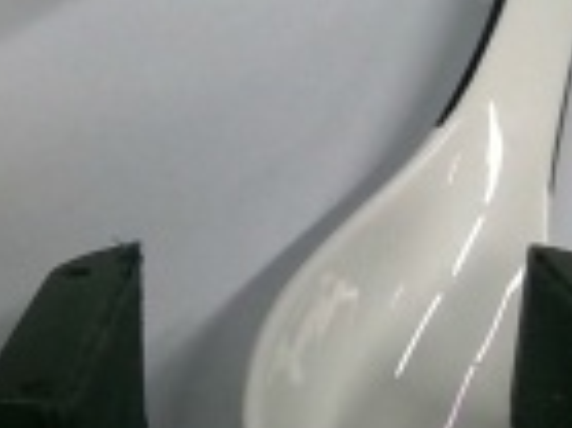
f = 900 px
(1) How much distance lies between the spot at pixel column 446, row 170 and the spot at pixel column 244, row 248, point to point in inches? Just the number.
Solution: 1.3
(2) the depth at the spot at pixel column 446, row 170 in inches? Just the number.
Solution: 4.2
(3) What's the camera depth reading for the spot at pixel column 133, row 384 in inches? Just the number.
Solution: 3.5
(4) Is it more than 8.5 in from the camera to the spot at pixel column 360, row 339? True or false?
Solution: False
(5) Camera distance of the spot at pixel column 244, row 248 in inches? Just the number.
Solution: 4.9
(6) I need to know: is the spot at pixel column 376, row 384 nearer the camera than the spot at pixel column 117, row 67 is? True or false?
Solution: True
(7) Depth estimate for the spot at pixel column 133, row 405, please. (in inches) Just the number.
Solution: 3.6
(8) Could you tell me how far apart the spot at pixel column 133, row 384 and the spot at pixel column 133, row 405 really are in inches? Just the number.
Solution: 0.1
